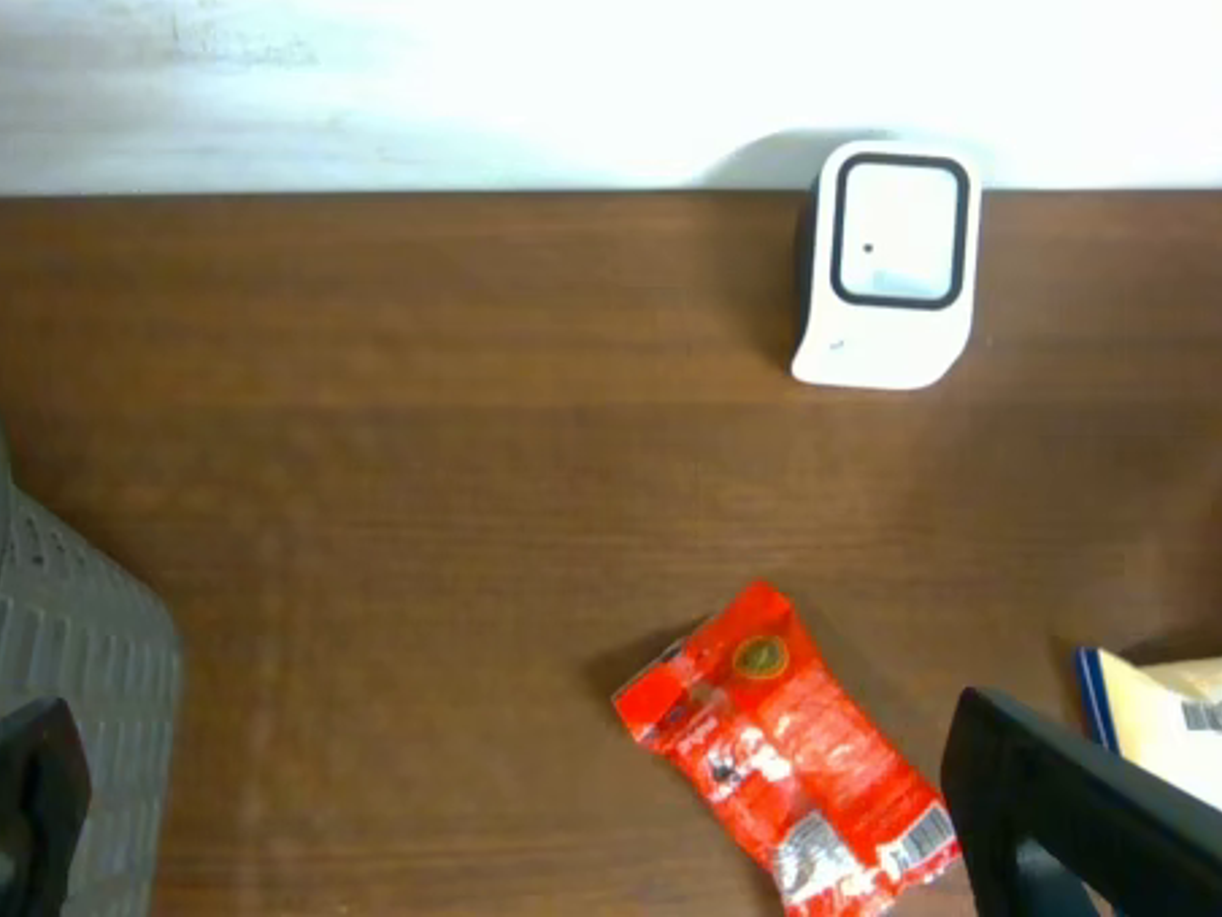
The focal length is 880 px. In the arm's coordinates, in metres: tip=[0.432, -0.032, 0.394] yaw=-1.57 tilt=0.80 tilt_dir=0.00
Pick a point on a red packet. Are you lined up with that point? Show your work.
Red packet: pixel (739, 710)
Where the gripper would land if lowered vertically: (520, 749)
Offset right in the image: about 0.113 m
Offset up in the image: about 0.020 m
Image right, in the arm's axes = (cos(yaw), sin(yaw)) = (cos(-1.57), sin(-1.57)) = (0.001, -1.000)
Image up, in the arm's axes = (-sin(yaw), cos(yaw)) = (1.000, 0.001)
Move = offset right * image right + offset up * image up = 0.113 * (0.001, -1.000) + 0.020 * (1.000, 0.001) = (0.020, -0.113) m
Target = tip + move = (0.432, -0.032) + (0.020, -0.113) = (0.452, -0.145) m
Length of the move = sqrt(0.020^2 + (-0.113)^2) = 0.115 m
Lined up (within 0.02 m)? 0.115 >= 0.02, so no
